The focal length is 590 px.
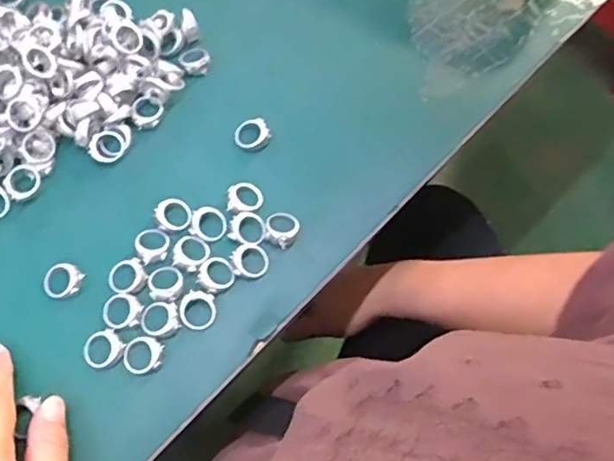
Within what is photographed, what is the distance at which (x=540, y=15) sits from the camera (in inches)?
19.20

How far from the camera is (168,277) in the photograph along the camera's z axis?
35.2cm

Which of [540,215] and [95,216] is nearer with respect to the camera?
[95,216]

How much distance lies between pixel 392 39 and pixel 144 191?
0.718ft

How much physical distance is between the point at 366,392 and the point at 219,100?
244 mm

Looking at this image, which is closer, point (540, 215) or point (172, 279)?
point (172, 279)

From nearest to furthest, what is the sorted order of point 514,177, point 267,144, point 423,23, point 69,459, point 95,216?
point 69,459
point 95,216
point 267,144
point 423,23
point 514,177

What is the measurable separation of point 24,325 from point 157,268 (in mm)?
86

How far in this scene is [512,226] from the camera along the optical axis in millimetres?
1443

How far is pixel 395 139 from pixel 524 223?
3.636ft

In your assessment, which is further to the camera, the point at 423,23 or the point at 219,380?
the point at 423,23

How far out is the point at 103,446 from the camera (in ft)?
1.02

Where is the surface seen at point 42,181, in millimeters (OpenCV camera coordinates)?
(-174, -33, 370)

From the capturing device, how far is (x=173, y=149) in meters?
0.39

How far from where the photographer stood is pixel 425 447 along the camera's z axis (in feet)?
0.71

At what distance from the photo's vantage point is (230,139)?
0.40 m

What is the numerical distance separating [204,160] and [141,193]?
1.89 inches

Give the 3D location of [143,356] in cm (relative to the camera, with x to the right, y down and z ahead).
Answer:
(-9.5, 7.3, 33.1)

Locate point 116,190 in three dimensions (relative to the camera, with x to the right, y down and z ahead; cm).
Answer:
(-12.5, -2.7, 37.4)

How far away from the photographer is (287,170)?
15.77 inches

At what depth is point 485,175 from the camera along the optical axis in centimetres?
137.1

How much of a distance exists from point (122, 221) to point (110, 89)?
9.3cm

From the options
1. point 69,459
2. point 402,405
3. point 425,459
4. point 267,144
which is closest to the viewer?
point 425,459
